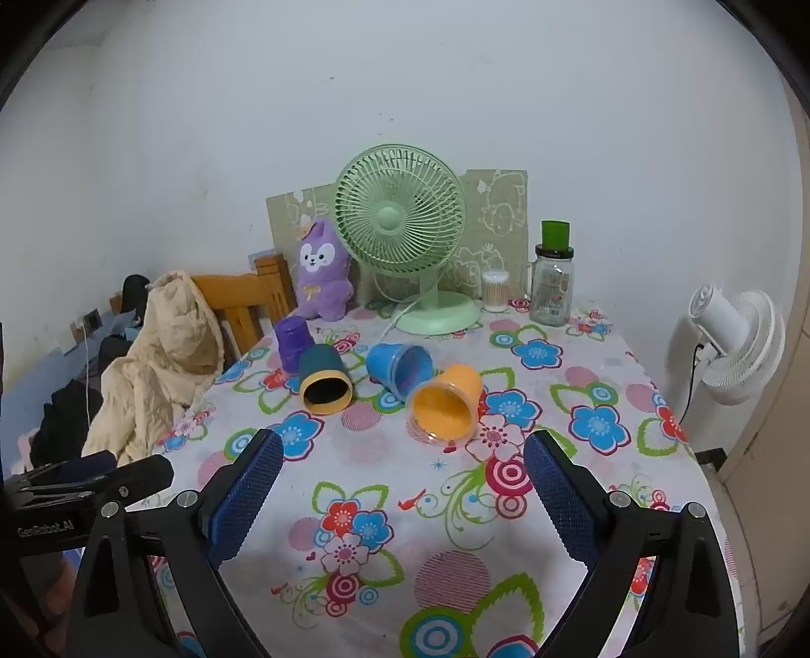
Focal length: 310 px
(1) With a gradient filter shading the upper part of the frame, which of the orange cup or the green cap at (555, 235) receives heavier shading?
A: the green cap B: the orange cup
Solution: A
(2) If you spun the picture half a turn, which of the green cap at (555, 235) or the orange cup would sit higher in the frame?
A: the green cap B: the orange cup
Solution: B
